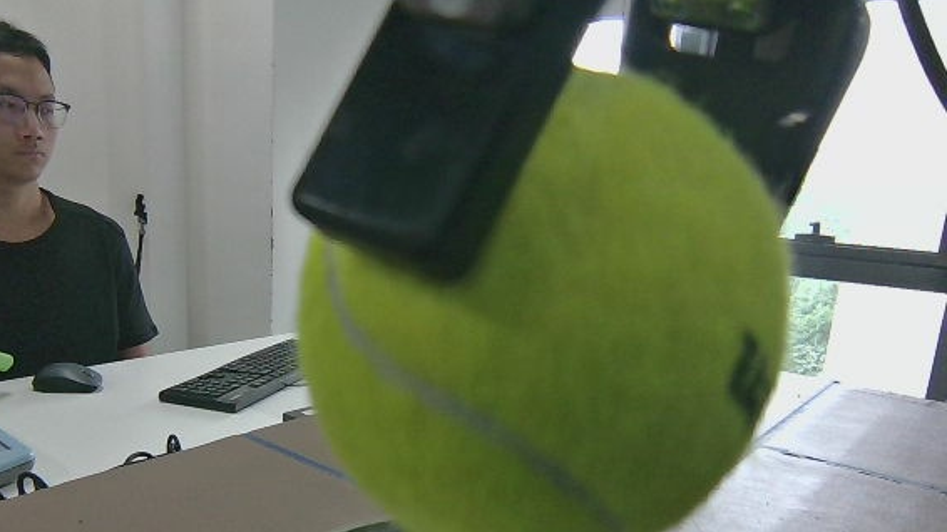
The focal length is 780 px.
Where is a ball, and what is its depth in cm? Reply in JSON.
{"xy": [542, 407], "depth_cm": 14.1}
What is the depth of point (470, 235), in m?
0.131
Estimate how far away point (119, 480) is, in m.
0.686
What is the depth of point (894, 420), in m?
1.001
